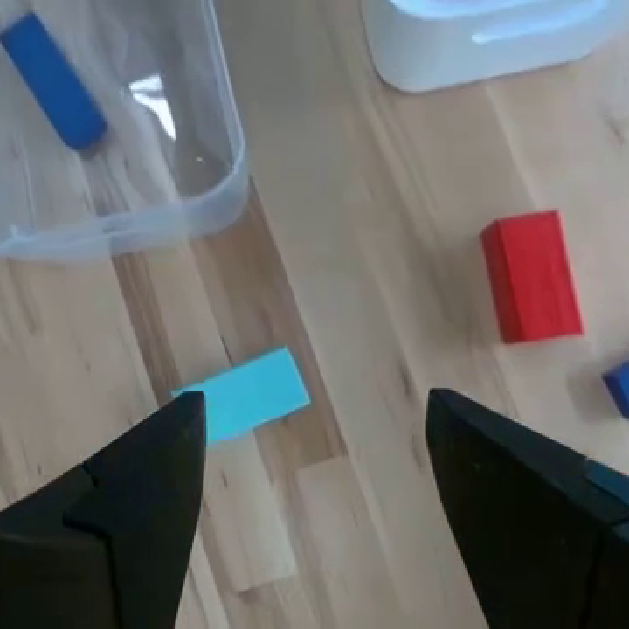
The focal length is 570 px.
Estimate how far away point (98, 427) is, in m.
0.31
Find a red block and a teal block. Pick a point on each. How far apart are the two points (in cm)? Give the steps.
Red block: at (525, 241), depth ~ 26.7 cm
Teal block: at (255, 392), depth ~ 27.2 cm
Gap in the image plane ~ 14.6 cm
Depth gap = 27.2 - 26.7 = 0.5 cm
Total distance = sqrt(gap in the image plane**2 + depth gap**2) = sqrt(14.6**2 + 0.5**2) = 14.6 cm
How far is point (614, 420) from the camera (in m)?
0.28
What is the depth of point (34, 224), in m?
0.32
